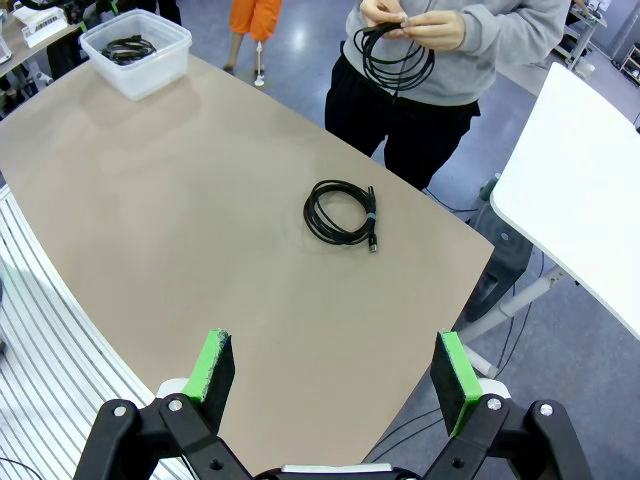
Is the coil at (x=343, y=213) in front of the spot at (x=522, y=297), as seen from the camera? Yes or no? yes
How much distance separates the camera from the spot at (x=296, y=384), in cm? 50.0
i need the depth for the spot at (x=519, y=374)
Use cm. 144.3
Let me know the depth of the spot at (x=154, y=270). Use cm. 55.6
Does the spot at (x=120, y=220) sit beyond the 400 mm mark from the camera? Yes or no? yes
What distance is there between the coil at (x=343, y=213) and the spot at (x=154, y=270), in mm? 347
